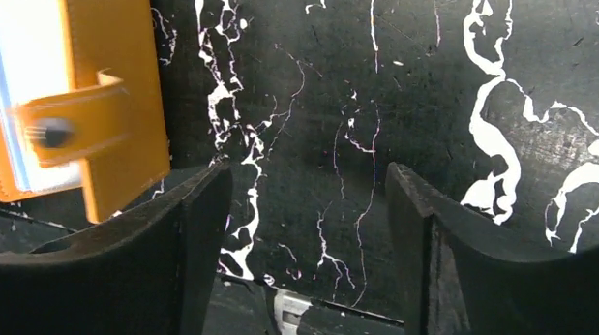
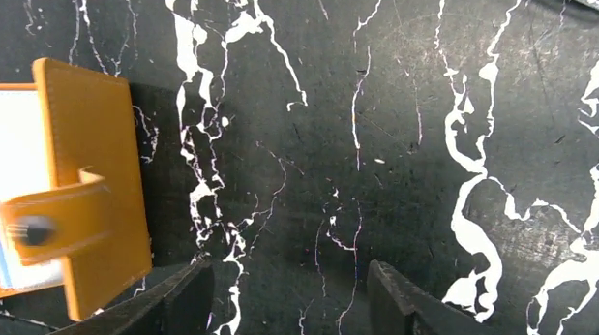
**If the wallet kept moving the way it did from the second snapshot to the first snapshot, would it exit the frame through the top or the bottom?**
the top

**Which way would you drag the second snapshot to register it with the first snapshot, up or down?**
up

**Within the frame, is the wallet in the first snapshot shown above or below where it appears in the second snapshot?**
above

